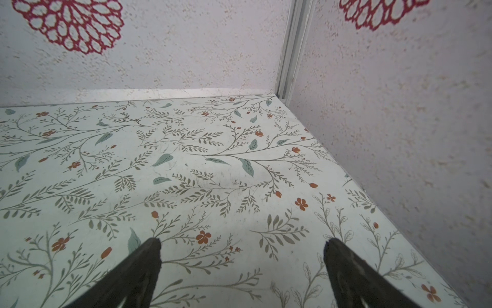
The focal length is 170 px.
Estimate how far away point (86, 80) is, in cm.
39.5
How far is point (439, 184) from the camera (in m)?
0.210
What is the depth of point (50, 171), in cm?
23.4
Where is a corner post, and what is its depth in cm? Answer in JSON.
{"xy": [291, 53], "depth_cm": 44.5}
